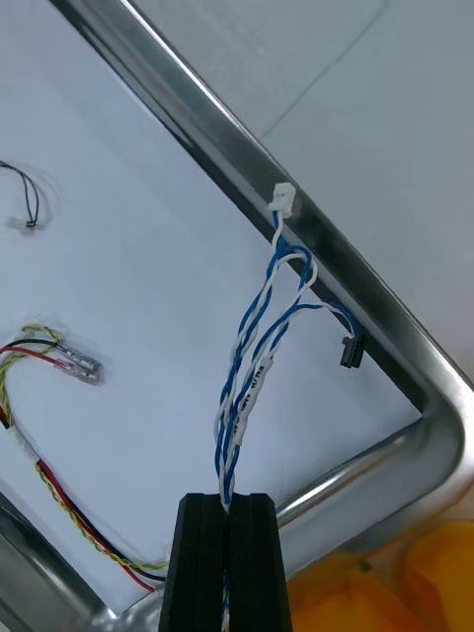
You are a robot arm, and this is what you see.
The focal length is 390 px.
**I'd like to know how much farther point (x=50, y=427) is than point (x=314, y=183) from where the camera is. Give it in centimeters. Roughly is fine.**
5

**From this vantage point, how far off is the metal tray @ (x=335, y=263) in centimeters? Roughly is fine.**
15

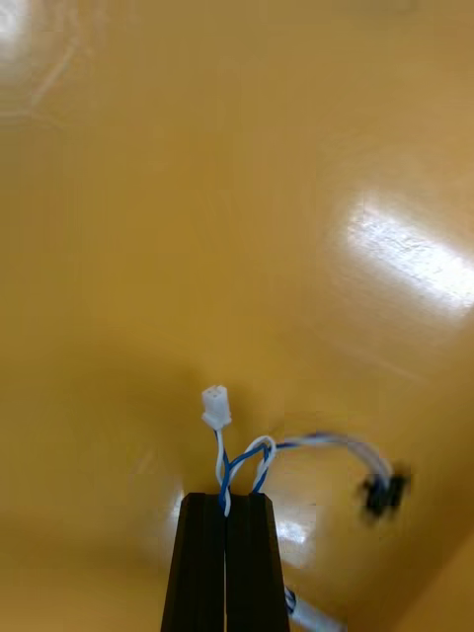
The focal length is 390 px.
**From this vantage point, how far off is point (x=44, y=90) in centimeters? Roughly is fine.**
8

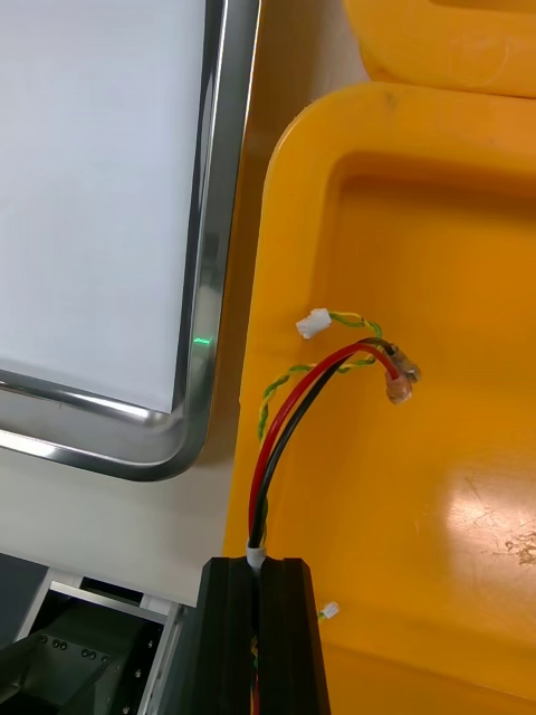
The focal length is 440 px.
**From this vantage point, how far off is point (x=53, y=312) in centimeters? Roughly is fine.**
22

